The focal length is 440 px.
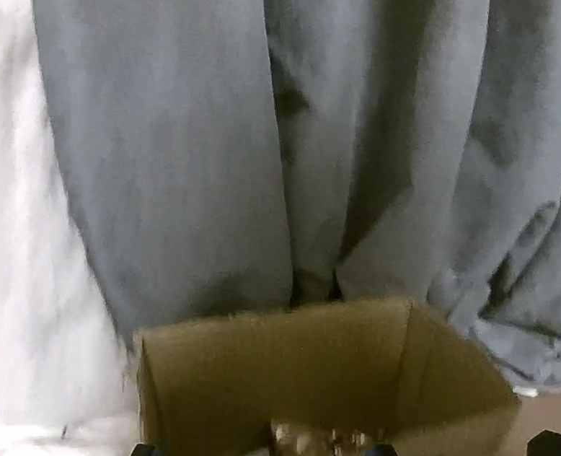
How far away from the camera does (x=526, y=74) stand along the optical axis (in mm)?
350

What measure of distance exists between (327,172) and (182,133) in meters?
0.108

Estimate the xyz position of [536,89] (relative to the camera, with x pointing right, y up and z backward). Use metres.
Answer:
(0.229, 0.140, -0.346)

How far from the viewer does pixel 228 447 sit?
1.157 ft

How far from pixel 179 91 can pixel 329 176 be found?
12.5 centimetres

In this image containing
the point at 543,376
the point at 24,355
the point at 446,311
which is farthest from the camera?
the point at 543,376

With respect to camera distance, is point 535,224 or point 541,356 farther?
point 541,356

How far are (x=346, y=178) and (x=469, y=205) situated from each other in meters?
0.155

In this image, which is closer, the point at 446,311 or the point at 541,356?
the point at 446,311

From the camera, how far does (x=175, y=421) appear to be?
32.8 cm

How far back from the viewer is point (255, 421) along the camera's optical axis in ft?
1.156

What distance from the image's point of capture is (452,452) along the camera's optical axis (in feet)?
0.734

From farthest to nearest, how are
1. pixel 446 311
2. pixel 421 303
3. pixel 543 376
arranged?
pixel 543 376 → pixel 446 311 → pixel 421 303

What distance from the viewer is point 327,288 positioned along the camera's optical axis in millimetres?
403

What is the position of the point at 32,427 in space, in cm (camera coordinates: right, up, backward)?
(-22.7, -16.9, -32.7)

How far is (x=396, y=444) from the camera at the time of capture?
0.204m

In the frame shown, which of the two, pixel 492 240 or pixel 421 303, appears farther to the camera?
pixel 492 240

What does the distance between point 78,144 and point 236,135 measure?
0.393 ft

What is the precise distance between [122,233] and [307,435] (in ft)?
0.749

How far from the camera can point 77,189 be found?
1.041 ft

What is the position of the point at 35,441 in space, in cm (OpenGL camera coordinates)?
(-23.8, -19.2, -34.2)

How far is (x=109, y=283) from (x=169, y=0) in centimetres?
23.4

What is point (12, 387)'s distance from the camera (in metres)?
0.283
